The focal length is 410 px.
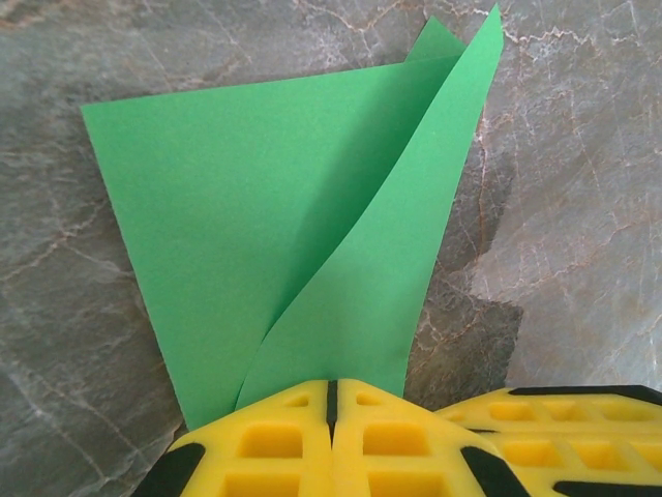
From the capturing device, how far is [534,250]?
0.122m

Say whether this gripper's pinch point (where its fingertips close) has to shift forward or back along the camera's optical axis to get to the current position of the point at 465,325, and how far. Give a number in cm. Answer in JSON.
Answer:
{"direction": "forward", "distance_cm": 2.0}

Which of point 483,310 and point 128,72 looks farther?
point 483,310

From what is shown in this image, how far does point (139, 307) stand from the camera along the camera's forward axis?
71mm

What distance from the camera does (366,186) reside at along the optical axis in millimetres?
84

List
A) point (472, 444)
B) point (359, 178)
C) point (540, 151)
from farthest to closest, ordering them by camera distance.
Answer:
1. point (540, 151)
2. point (359, 178)
3. point (472, 444)

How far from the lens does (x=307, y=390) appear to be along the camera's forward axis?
0.083m

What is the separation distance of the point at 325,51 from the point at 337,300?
0.162 feet

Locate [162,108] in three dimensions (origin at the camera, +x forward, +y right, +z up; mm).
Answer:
(65, -26, 23)

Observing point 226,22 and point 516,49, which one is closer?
point 226,22

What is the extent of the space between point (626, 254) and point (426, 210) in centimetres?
10.9

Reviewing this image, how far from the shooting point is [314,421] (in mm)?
71

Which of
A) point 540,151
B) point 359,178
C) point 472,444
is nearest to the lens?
point 472,444

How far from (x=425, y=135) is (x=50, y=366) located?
0.265 ft

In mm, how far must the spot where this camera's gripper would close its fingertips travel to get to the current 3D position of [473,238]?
55

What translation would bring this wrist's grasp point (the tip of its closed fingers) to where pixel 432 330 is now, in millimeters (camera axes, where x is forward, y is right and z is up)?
(14, 27, 13)

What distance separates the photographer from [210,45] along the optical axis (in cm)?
6.8

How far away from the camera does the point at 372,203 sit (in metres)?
0.083

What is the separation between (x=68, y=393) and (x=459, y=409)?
0.087 meters

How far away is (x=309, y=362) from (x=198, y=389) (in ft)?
0.075

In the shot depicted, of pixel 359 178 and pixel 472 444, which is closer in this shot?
pixel 472 444

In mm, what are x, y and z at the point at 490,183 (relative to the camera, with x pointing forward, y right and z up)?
(107, 44, 17)

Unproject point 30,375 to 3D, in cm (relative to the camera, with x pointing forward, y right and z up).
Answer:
(6.5, -4.7, -2.0)

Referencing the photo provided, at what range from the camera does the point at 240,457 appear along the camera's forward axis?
62 millimetres

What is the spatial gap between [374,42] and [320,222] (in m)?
0.038

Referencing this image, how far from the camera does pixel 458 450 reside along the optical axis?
2.41 inches

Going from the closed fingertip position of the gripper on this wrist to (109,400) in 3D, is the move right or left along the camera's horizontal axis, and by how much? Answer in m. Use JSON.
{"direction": "left", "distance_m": 0.040}
